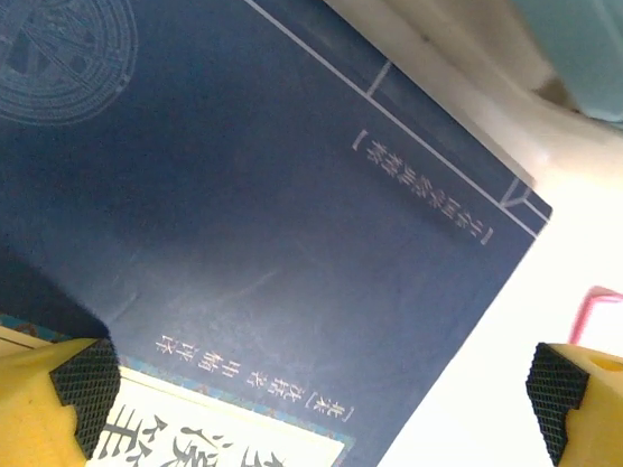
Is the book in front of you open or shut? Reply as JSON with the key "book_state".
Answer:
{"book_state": "shut"}
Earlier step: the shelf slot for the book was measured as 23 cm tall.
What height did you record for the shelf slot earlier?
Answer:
The shelf slot was recorded as 23 cm tall.
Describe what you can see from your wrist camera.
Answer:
A dark blue book with Chinese text and a faint circular design on its cover lies on a white surface, with a cream-coloured band showing large black characters across its lower part. Yellow fingers with black textured pads show at the lower left and right edges. A blurry teal object is at the upper right, and part of something with a pink-red edge is at the right.
How far from the camera would you say the spot located at (592, 8) is? A rough figure will do.
Answer:
0.07 m.
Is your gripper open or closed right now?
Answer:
My gripper is open, with its two fingers spread apart.
The spot located at (592, 8) sits on which side of the fingers, left or right?
Answer:
Right.
